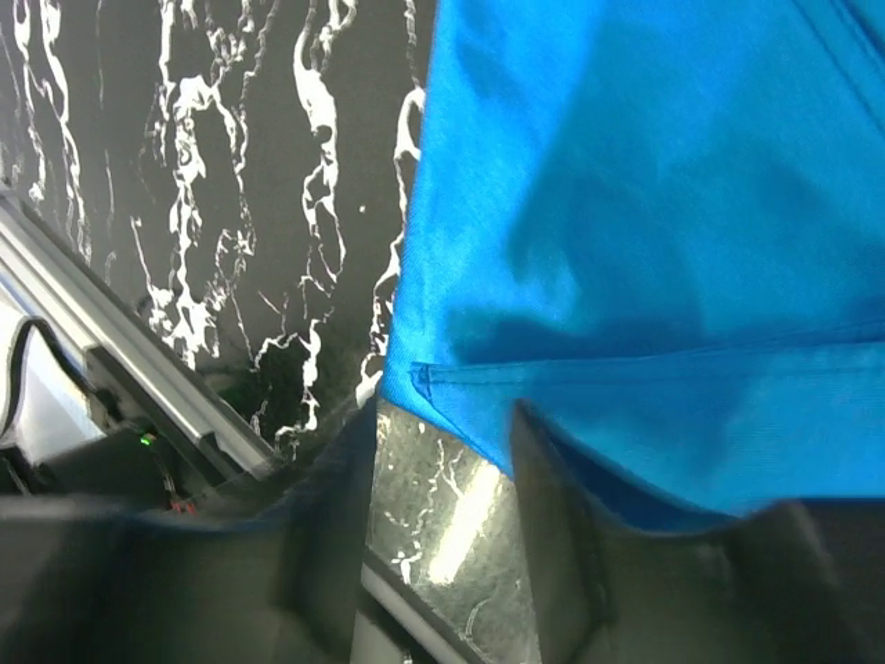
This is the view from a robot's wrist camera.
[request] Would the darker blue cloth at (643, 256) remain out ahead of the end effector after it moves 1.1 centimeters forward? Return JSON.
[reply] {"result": true}
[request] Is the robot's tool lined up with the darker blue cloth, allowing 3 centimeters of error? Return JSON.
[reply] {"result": false}
